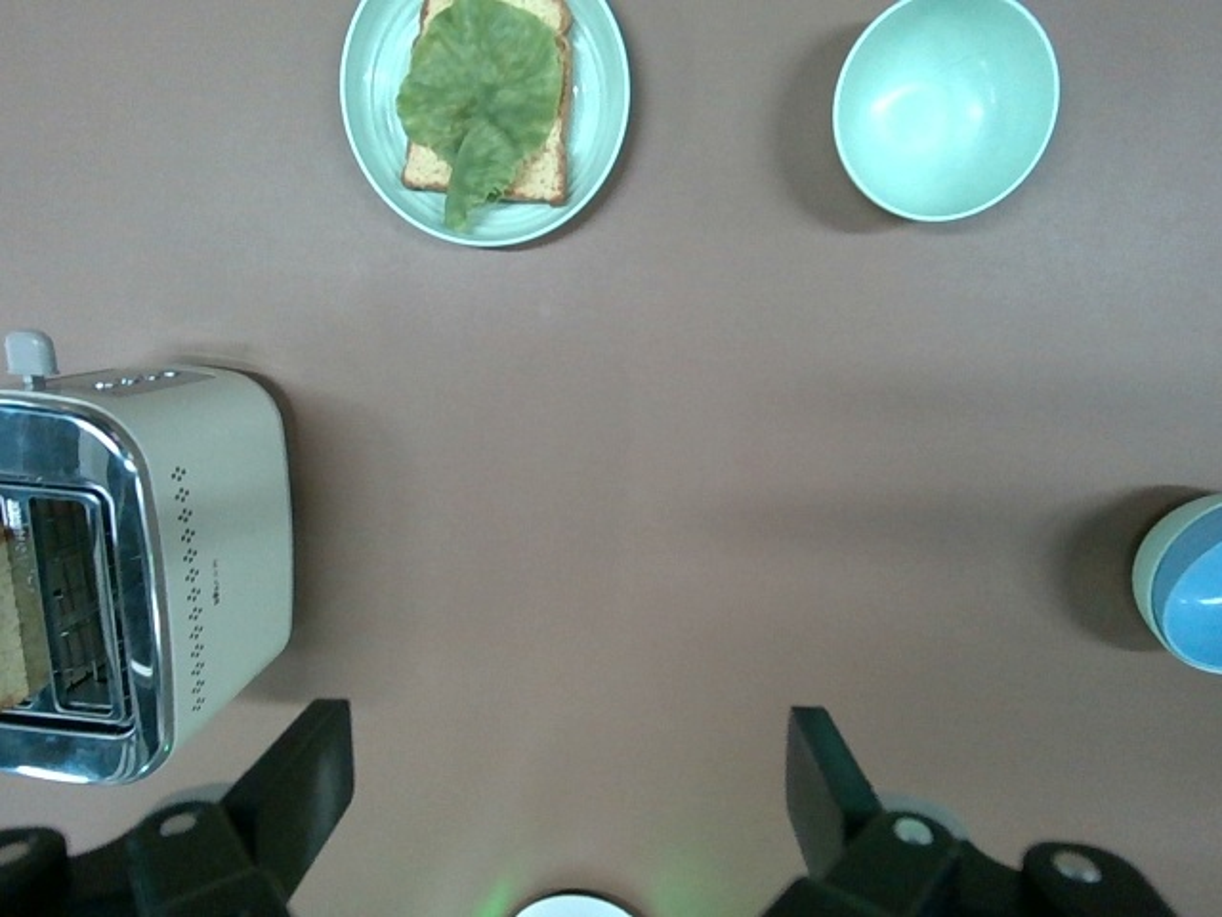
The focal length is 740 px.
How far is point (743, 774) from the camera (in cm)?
63.2
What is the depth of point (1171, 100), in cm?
49.1
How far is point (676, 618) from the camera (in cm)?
60.4
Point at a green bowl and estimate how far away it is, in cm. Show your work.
Position in the image: (1150, 574)
Edges: (1177, 509), (1177, 658)
Apparent size = 658 − 509 = 149 px
Physical size ≈ 10.5 cm
Distance = focal length × physical size ÷ apparent size = 740 × 10.5 ÷ 149 = 52.1 cm
